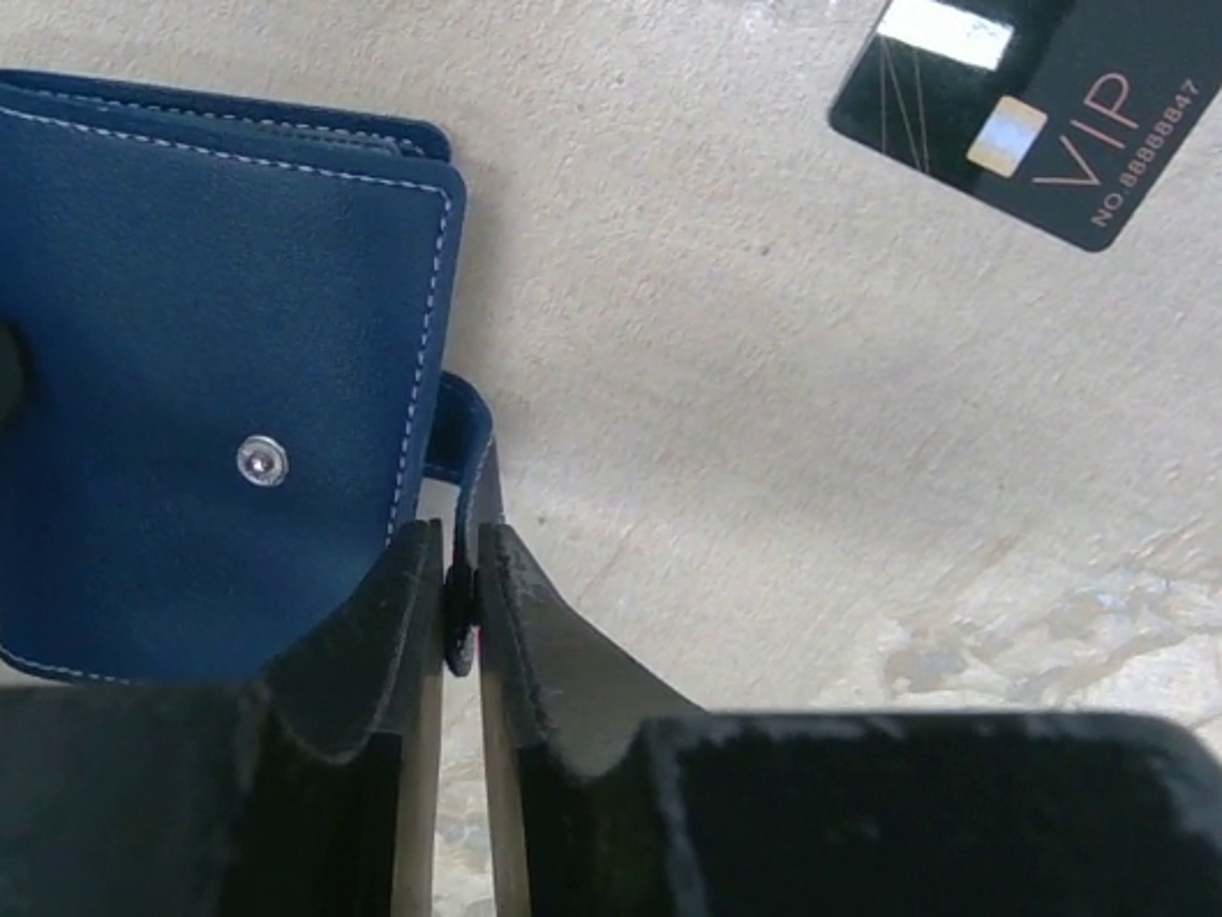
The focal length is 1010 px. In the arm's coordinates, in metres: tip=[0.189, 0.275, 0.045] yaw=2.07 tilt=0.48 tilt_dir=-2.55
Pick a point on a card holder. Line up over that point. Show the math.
Card holder: at (222, 234)
Where the gripper would land: (470, 489)
Gap right in the picture ≈ -0.036 m
Gap up in the picture ≈ 0.045 m
Picture right, in the arm's axes = (cos(yaw), sin(yaw)) = (cos(2.07), sin(2.07)) = (-0.479, 0.878)
Picture up, in the arm's axes = (-sin(yaw), cos(yaw)) = (-0.878, -0.479)
Move = gap right × picture right + gap up × picture up = -0.036 × (-0.479, 0.878) + 0.045 × (-0.878, -0.479) = (-0.022, -0.053) m
Target = tip + move = (0.189, 0.275) + (-0.022, -0.053) = (0.167, 0.222) m
Distance to move = √((-0.022)² + (-0.053)²) = 0.057 m
Lined up already (within 0.02 m)? 0.057 ≥ 0.02, so no
